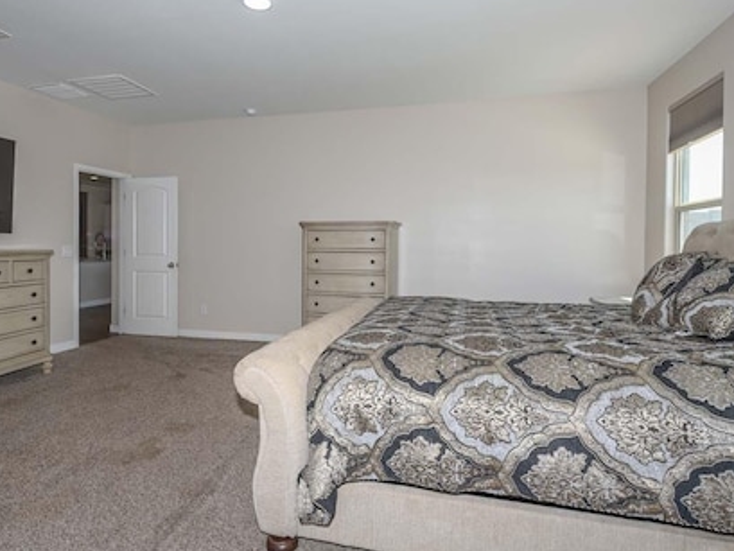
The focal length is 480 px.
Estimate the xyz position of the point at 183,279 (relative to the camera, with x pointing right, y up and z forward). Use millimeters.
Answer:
(-2254, -33, 5719)

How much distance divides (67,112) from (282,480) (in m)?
4.82

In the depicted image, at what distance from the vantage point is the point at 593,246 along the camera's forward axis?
15.9 feet

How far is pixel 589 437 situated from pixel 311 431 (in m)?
0.85

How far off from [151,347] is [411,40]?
3989 millimetres

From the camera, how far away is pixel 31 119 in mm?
4293

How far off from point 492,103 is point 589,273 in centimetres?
196

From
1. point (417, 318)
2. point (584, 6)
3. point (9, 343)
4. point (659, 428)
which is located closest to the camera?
point (659, 428)

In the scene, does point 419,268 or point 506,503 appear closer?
point 506,503

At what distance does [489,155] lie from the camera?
194 inches

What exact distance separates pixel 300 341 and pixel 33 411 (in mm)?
2381

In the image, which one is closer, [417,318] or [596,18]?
[417,318]

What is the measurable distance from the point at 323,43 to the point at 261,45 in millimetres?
461

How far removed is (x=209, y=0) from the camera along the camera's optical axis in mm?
2687

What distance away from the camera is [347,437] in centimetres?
160

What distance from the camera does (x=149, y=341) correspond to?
5.32 meters

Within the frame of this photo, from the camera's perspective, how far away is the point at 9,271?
3.64m

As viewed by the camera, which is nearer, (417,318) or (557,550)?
(557,550)

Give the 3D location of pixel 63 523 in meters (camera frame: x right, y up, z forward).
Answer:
(-1.21, -0.98, 1.90)

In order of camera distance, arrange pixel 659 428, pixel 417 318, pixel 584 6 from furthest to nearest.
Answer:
1. pixel 584 6
2. pixel 417 318
3. pixel 659 428

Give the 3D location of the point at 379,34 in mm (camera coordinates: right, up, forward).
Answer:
(76, 1674, 3229)

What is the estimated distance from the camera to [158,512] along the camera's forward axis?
2.01 meters

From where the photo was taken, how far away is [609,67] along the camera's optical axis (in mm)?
3985
